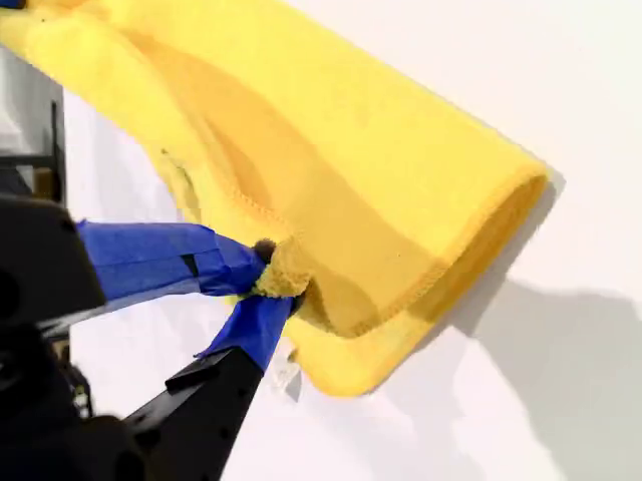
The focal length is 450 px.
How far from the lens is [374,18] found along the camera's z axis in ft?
0.650

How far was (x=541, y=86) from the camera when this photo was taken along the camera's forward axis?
0.158 m

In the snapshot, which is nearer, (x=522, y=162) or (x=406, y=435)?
(x=522, y=162)

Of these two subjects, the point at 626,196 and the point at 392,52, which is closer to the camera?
the point at 626,196

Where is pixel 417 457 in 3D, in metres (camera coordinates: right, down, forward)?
(0.043, 0.102, 0.214)

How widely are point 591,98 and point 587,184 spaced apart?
2.7cm

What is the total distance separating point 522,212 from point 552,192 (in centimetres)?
1.2

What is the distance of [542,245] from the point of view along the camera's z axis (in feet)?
0.529

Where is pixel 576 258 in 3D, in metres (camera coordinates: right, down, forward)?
(0.085, 0.006, 0.154)

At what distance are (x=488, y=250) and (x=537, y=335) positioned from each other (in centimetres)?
3.5

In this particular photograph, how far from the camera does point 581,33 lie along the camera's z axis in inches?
5.73

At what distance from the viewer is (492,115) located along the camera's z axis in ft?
0.558

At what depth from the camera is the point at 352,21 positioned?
0.671 feet

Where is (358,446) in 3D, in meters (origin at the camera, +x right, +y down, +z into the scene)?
(0.018, 0.111, 0.245)

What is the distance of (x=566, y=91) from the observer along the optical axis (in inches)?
5.98

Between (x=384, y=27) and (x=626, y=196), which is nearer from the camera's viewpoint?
(x=626, y=196)

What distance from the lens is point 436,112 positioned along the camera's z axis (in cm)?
17.4

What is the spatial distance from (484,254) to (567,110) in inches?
2.20

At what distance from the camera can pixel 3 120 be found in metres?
2.069

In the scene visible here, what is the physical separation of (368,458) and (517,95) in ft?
0.620

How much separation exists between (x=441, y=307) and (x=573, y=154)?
0.075 m
